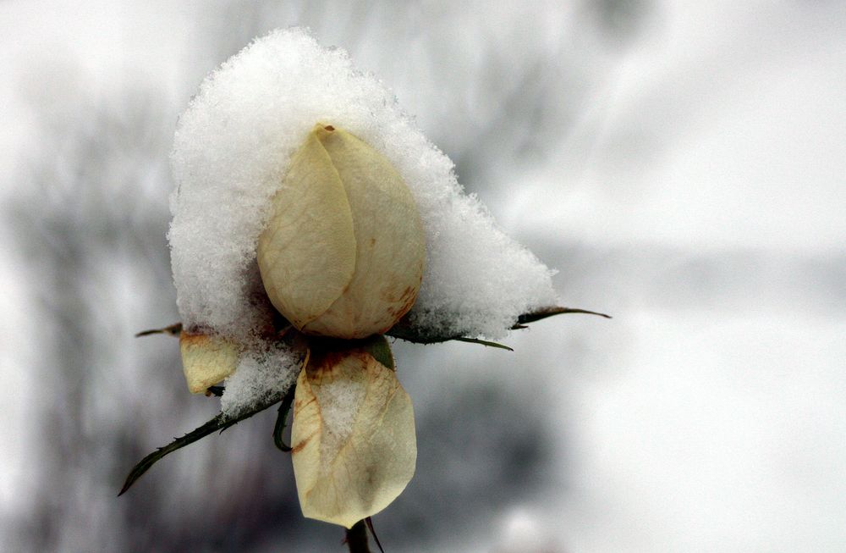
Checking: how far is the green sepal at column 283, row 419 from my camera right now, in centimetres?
15.0 centimetres

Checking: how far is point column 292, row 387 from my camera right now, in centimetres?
14.9 centimetres

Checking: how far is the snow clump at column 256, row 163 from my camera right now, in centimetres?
14.3 centimetres

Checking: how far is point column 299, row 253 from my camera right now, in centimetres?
14.1 centimetres

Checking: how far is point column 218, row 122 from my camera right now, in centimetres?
14.7 centimetres

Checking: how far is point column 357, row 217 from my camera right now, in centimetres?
14.1 centimetres

